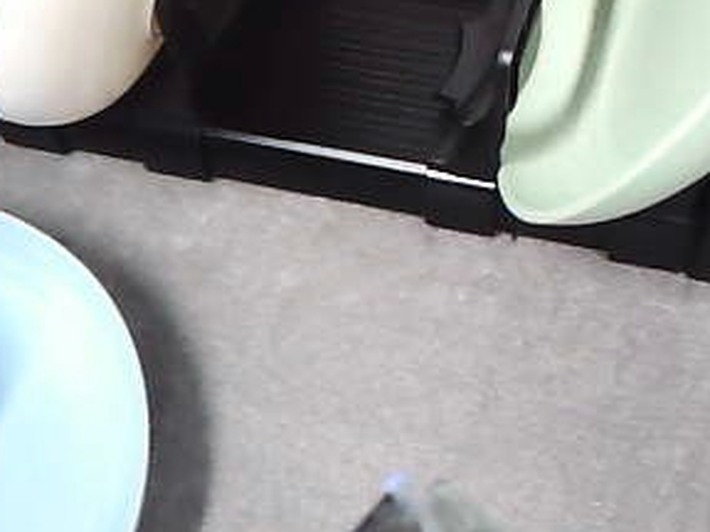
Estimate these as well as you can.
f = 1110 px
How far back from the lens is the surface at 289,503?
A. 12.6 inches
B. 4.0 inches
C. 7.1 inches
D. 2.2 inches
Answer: A.
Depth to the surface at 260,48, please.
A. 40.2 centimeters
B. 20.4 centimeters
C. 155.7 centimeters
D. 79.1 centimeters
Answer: A.
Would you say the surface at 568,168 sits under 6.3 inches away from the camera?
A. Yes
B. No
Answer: B.
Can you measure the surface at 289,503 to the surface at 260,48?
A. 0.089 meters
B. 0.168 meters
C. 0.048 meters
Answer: B.
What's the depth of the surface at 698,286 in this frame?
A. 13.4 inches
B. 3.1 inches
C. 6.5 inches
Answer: A.
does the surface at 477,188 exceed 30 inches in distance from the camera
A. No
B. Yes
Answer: A.
